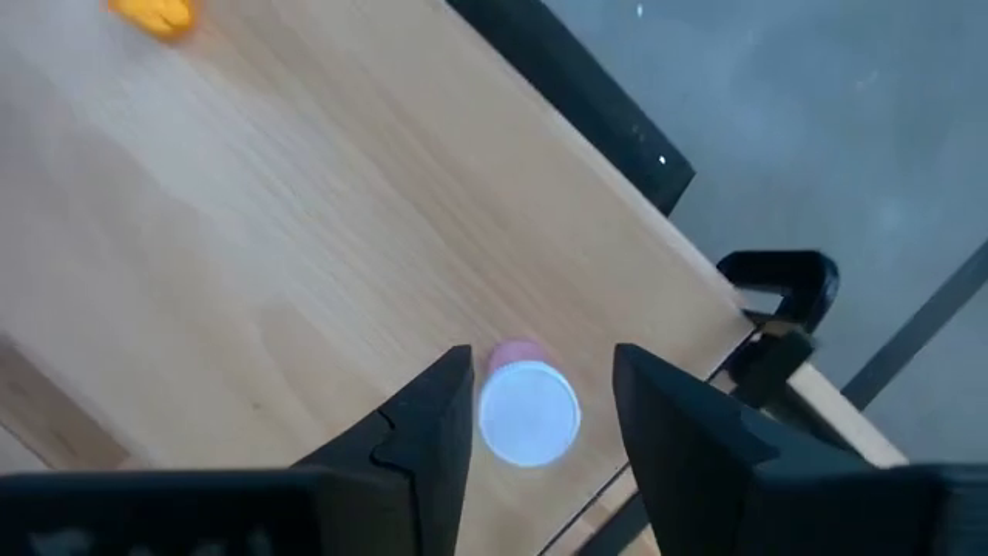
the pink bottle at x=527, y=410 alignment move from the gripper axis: Left by 0 cm, down by 2 cm.
